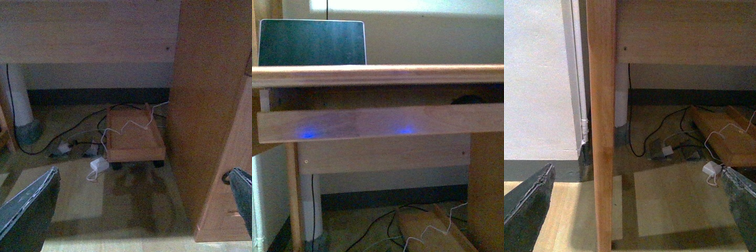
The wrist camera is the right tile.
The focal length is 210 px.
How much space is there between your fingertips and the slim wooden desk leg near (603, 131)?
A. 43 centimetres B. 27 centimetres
B. 27 centimetres
